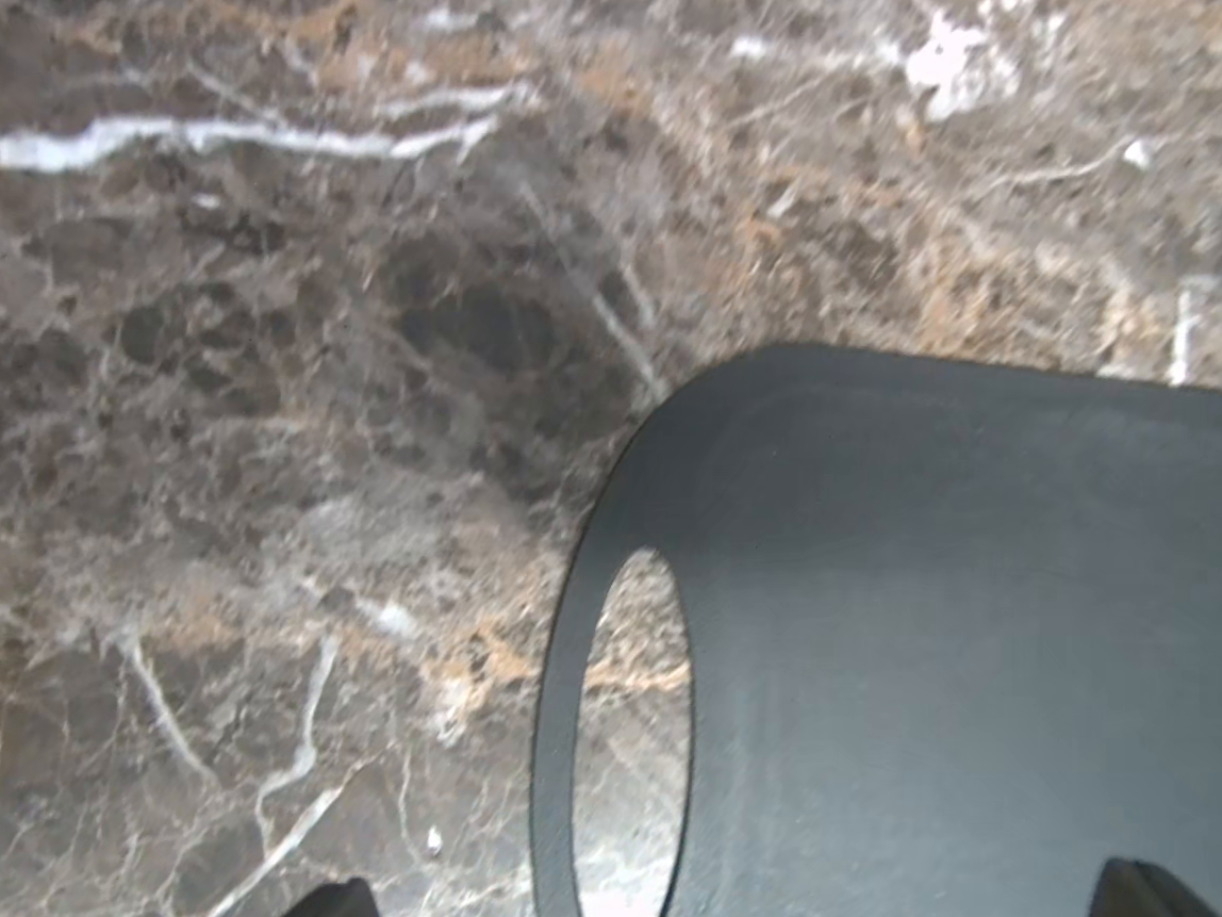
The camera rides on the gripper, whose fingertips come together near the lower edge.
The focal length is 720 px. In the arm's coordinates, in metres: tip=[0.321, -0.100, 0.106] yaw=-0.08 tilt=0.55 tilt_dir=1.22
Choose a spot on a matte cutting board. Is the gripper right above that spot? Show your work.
Matte cutting board: pixel (1075, 620)
Going straight down, the gripper lands at: (655, 735)
Error right in the picture ≈ 0.120 m
Error up in the picture ≈ 0.027 m
Picture right, in the arm's axes = (cos(yaw), sin(yaw)) = (cos(-0.08), sin(-0.08)) = (0.997, -0.080)
Picture up, in the arm's axes = (-sin(yaw), cos(yaw)) = (0.080, 0.997)
Move = error right × picture right + error up × picture up = 0.120 × (0.997, -0.080) + 0.027 × (0.080, 0.997) = (0.122, 0.017) m
Target = tip + move = (0.321, -0.100) + (0.122, 0.017) = (0.443, -0.083) m
Length of the move = √(0.122² + 0.017²) = 0.123 m
Lined up (within 0.02 m)? 0.123 ≥ 0.02, so no
